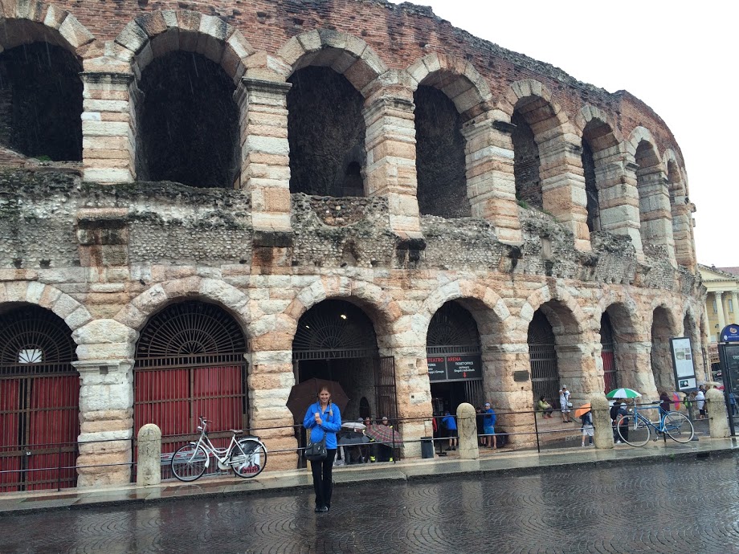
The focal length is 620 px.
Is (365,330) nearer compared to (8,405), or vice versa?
(8,405)

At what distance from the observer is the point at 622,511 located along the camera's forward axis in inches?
283

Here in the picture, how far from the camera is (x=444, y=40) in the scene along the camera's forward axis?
14406 millimetres

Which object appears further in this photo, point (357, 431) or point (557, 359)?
point (557, 359)

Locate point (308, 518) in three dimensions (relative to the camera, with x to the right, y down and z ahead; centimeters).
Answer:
(-72, 283, 731)

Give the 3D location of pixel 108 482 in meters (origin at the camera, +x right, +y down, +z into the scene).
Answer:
(-4.30, 3.38, 10.30)

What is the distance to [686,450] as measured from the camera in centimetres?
1152

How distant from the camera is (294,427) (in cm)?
1257

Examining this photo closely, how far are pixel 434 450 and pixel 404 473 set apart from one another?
3.66m

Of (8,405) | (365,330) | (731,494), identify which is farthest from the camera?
(365,330)

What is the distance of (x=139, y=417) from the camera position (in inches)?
446

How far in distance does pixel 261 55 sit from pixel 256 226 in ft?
11.6

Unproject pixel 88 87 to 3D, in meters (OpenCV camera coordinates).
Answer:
(-5.10, -3.45, 11.34)

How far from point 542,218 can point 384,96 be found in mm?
5059

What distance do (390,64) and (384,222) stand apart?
3593mm

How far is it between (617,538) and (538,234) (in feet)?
32.0

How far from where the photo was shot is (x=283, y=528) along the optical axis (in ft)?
22.5

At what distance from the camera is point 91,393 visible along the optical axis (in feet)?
34.9

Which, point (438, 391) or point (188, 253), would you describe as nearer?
point (188, 253)

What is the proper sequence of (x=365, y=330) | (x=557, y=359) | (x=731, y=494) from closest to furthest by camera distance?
1. (x=731, y=494)
2. (x=365, y=330)
3. (x=557, y=359)

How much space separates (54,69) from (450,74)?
910 centimetres

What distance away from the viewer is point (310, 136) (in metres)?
17.3

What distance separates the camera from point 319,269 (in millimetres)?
12297
